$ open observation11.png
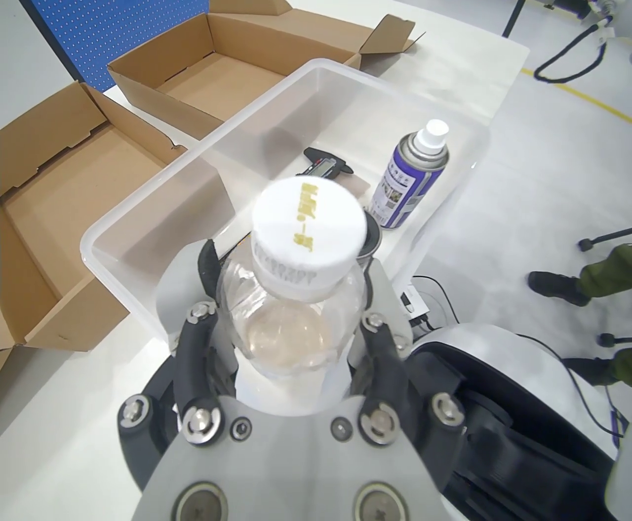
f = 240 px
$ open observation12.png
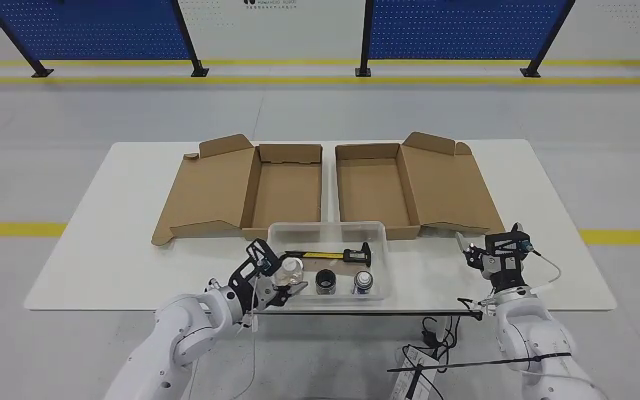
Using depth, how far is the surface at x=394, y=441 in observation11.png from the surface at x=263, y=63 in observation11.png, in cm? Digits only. 54.6
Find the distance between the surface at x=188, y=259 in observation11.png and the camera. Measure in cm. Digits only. 10.9
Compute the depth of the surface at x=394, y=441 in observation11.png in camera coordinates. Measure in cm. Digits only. 5.6
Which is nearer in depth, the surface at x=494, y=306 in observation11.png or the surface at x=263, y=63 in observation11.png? surface at x=263, y=63 in observation11.png
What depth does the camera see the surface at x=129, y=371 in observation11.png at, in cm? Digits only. 21.5
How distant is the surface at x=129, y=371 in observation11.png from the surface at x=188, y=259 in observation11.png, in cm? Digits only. 18.5
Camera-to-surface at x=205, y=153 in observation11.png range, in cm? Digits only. 20.1
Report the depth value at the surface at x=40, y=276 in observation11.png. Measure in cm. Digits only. 25.1
